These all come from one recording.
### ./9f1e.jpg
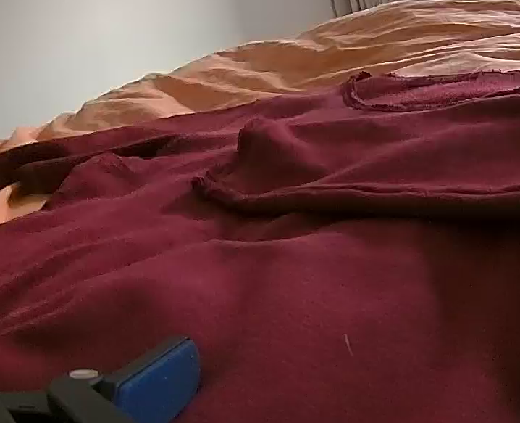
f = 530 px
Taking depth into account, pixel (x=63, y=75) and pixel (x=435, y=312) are 77 in apart.
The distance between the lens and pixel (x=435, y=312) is 6 in.
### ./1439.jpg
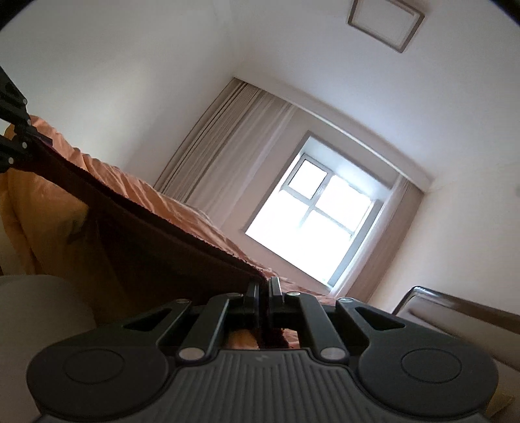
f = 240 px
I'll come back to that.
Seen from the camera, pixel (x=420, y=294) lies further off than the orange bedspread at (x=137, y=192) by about 32 in.
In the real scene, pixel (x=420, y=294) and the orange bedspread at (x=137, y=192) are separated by 82 in, point to point.
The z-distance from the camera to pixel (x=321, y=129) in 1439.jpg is 124 in.
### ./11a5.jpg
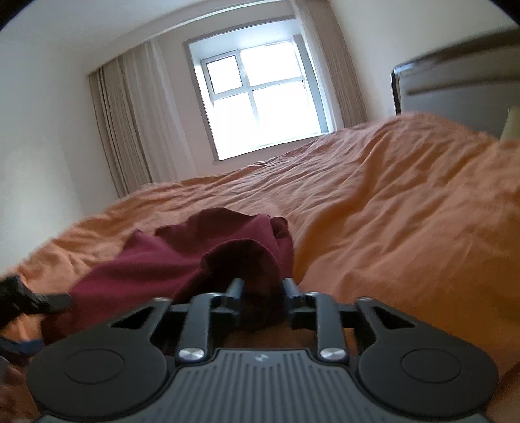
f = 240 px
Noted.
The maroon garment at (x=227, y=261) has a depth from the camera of 6 in.
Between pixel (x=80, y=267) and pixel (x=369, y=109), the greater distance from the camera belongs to pixel (x=369, y=109).
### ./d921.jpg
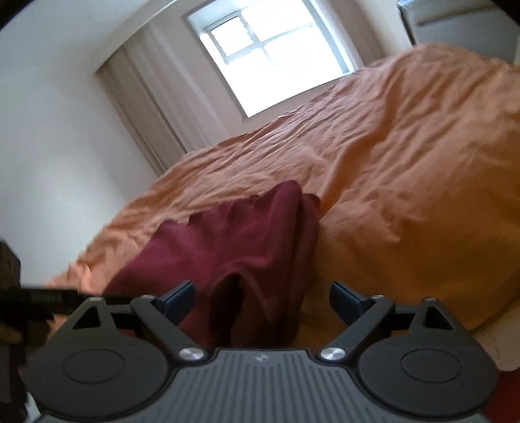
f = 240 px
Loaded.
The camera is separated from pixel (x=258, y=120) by 104 in.
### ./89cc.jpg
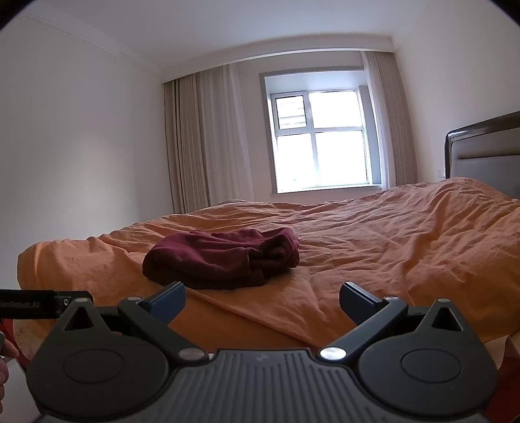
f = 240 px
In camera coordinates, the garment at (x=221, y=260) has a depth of 14 in.
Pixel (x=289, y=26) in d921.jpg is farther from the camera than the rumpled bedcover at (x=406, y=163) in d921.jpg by 90 in.
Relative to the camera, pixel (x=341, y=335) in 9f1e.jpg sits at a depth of 6 in.
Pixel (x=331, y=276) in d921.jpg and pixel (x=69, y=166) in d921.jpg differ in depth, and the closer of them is pixel (x=331, y=276) in d921.jpg.
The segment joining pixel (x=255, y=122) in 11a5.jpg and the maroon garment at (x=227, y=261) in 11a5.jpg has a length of 133 in.
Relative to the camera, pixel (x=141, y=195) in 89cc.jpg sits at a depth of 97 in.
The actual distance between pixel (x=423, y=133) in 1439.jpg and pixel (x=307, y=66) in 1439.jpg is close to 61 in.
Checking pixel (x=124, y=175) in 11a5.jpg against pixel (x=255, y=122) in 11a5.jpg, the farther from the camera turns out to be pixel (x=255, y=122) in 11a5.jpg.
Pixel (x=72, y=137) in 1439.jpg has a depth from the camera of 56 in.
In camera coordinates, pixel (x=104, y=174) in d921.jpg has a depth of 84 in.
